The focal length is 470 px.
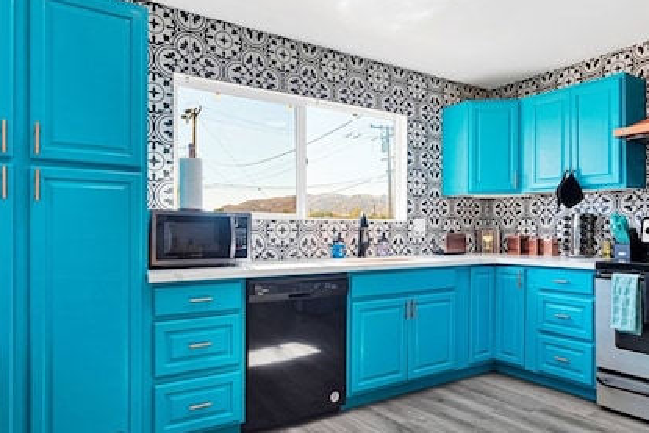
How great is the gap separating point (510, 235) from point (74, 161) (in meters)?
3.39

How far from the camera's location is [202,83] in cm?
316

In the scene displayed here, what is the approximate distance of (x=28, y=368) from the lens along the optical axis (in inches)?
82.0

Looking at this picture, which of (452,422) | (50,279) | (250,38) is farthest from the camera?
(250,38)

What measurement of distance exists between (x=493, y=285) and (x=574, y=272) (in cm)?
67

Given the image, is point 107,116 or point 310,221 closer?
point 107,116

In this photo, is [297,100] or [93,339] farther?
[297,100]

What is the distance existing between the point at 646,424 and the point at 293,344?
6.89ft

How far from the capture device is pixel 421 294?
10.4 ft

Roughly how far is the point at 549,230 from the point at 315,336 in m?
2.28

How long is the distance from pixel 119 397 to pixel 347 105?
247 cm

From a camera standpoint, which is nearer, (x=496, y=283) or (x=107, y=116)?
(x=107, y=116)

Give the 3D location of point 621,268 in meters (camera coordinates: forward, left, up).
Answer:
(2.65, -1.81, -0.31)

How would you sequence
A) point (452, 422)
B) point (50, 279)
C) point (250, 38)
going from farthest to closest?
point (250, 38) > point (452, 422) > point (50, 279)

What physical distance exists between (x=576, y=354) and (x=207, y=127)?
2863mm

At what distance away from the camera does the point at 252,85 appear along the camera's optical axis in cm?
328

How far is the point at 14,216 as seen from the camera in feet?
6.82

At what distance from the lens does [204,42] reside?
3110 mm

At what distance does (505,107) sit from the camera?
3.82 meters

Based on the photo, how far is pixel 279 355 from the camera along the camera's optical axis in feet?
8.64

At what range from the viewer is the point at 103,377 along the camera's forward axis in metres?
2.22

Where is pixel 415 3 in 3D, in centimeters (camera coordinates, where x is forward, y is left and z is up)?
(274, -54, 125)

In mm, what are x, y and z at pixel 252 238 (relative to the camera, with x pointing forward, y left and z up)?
(3242, 465, -150)
